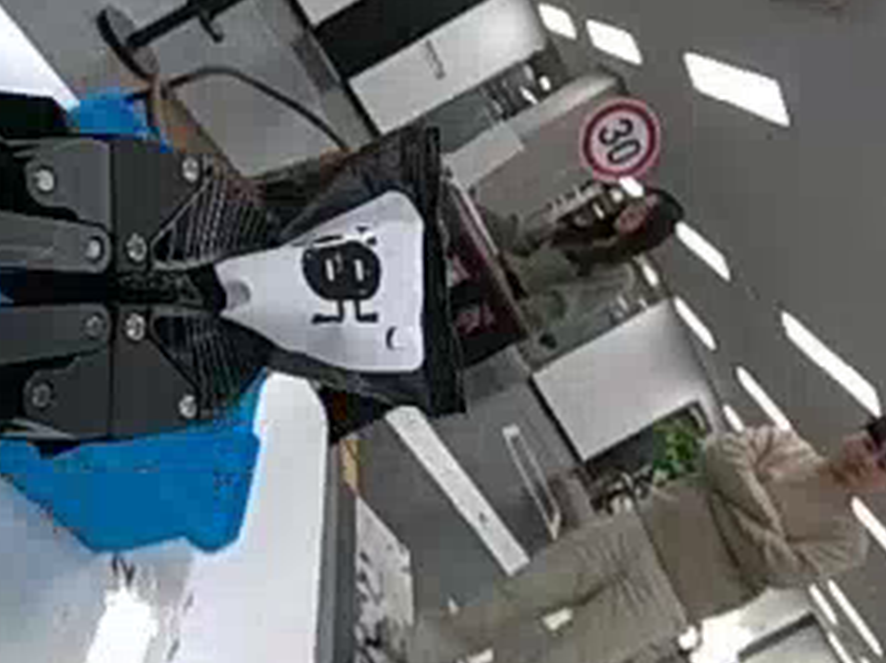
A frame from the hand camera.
Find the true width of the round sign.
0.45 m
Please tell me the depth of the round sign as seen from the camera.
3.96 m
